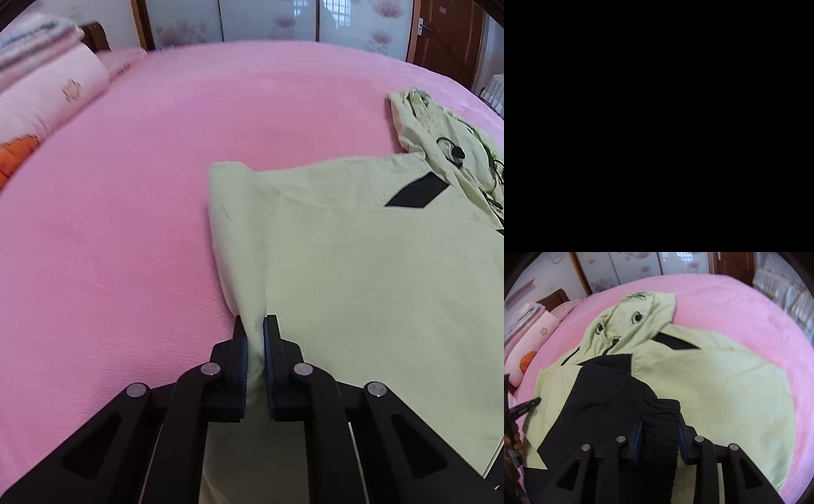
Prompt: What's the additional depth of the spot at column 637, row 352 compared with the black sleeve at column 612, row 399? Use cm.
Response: Around 5.1 cm.

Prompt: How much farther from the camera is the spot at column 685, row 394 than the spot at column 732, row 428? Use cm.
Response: Around 3.4 cm.

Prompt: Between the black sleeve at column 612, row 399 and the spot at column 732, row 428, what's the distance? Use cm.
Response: Around 13.5 cm.

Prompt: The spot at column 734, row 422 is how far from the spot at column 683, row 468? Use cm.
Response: Around 7.0 cm.

